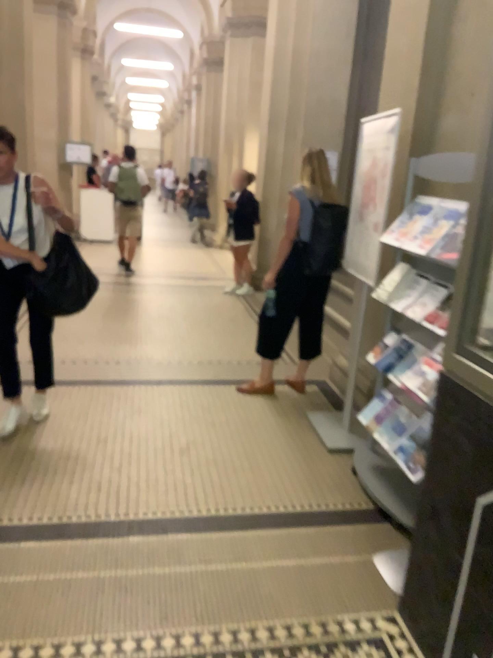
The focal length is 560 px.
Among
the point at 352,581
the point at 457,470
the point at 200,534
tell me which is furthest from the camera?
the point at 200,534

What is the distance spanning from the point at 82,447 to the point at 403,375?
1706 millimetres

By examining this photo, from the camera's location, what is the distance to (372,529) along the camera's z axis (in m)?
2.44

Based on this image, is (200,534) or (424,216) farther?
(424,216)

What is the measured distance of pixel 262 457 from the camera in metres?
2.99

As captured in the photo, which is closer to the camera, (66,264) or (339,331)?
(66,264)

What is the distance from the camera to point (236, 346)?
4855 mm

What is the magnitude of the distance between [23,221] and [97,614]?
6.40 ft

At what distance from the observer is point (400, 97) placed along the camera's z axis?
3396mm

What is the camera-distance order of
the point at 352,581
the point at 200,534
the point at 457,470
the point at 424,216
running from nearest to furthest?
the point at 457,470, the point at 352,581, the point at 200,534, the point at 424,216

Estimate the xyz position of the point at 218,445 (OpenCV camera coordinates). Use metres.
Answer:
(-0.15, 0.68, 3.10)

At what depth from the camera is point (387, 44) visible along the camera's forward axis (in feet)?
11.6

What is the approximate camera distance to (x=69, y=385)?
3756mm

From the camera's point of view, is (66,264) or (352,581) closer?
(352,581)

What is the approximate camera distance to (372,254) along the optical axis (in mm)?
2896

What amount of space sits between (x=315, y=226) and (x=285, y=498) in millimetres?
1755

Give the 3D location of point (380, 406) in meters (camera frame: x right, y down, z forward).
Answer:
(0.67, 0.42, 2.78)

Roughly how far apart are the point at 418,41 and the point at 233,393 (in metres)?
2.45

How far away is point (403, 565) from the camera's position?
2.17 metres

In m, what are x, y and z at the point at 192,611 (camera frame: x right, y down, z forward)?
(-0.18, 0.99, 1.91)

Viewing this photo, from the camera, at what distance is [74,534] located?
2240mm

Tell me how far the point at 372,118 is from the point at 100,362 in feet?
8.53

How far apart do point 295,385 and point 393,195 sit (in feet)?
5.24
